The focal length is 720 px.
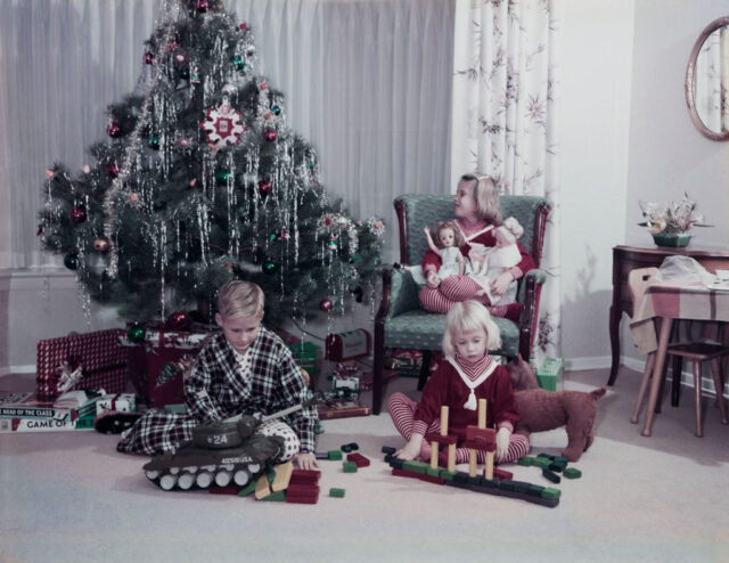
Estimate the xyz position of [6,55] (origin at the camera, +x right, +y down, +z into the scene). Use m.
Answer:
(-2.17, -1.37, 4.32)

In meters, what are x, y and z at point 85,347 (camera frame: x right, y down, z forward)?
(-1.48, 0.35, 3.80)

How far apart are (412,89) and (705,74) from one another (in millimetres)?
1803

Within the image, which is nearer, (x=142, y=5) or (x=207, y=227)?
(x=207, y=227)

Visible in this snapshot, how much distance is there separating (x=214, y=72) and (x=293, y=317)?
4.52 ft

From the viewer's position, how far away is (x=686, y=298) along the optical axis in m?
3.06

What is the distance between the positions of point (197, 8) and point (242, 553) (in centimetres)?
282

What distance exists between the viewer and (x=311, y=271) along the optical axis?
3906 millimetres

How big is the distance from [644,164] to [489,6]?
1405 mm

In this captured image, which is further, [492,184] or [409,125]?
[409,125]

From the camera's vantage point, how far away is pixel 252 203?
385 cm

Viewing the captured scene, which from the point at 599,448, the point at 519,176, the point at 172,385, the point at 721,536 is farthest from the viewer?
the point at 519,176

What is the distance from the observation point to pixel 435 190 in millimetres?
4891

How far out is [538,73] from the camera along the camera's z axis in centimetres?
438

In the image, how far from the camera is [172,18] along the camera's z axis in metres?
3.77

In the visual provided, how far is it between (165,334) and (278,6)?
241 centimetres

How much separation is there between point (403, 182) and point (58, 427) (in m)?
2.73

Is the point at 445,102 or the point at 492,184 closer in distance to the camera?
the point at 492,184

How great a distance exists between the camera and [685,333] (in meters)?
4.13

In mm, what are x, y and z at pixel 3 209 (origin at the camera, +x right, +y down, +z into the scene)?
(-2206, -443, 4375)

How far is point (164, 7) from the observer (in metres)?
3.87

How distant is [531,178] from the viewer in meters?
4.43

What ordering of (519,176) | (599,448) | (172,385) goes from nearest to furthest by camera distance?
1. (599,448)
2. (172,385)
3. (519,176)
